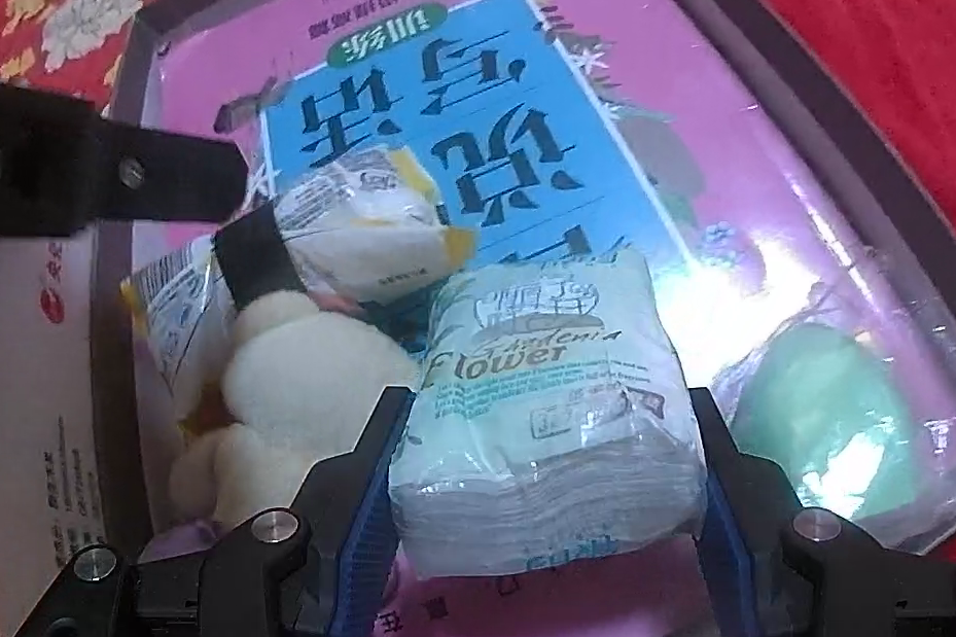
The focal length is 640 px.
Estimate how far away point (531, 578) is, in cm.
13.8
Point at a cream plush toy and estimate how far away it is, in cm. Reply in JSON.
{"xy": [297, 359], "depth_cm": 13.8}
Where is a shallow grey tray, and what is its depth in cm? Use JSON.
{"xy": [853, 112], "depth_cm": 15.6}
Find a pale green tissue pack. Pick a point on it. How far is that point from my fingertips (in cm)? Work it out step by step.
Where the fingertips would meet: pixel (557, 414), depth ≈ 12.9 cm
Pale green tissue pack: pixel (555, 411), depth ≈ 9.9 cm
Ahead = object depth − fingertip depth = 9.9 − 12.9 = -3.0 cm
Right of the fingertips ≈ -0.1 cm
Down from the fingertips ≈ -0.9 cm
Distance = √(ahead² + right² + down²) = √((-3.0)² + (-0.1)² + (-0.9)²) = 3.1 cm
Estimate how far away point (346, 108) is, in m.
0.222
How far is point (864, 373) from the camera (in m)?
0.117
